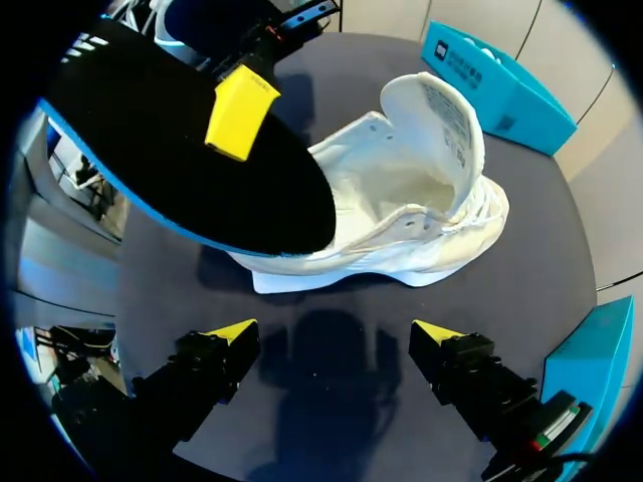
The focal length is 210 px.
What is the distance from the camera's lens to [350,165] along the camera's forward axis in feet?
0.502

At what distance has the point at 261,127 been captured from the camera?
0.084 metres

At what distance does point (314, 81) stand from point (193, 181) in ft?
1.245

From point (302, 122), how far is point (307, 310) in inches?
10.07

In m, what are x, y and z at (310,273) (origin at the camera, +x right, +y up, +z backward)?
(-0.015, -0.016, -0.128)

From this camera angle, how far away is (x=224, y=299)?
192mm

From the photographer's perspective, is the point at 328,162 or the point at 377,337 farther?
the point at 377,337

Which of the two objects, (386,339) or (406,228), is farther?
(386,339)

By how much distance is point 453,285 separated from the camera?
20.0cm

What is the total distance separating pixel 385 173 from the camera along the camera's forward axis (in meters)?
0.156

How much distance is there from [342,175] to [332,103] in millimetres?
213

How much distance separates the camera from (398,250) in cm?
12.5

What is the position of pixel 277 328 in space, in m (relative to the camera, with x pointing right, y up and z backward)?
(-0.055, -0.078, -0.185)

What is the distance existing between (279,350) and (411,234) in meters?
0.157

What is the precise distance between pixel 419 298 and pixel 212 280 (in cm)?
21.7

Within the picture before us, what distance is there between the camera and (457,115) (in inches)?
2.46

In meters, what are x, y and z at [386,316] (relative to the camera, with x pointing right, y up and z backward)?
(0.049, -0.067, -0.191)

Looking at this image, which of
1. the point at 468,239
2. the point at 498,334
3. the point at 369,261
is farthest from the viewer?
the point at 498,334

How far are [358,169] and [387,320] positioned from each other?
13.9 centimetres

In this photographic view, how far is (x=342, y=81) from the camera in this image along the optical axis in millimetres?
310

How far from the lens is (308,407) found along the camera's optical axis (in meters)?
0.161

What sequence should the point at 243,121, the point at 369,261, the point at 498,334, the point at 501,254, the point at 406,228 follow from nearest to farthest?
the point at 243,121 < the point at 406,228 < the point at 369,261 < the point at 498,334 < the point at 501,254

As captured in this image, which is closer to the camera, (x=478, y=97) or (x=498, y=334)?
(x=498, y=334)
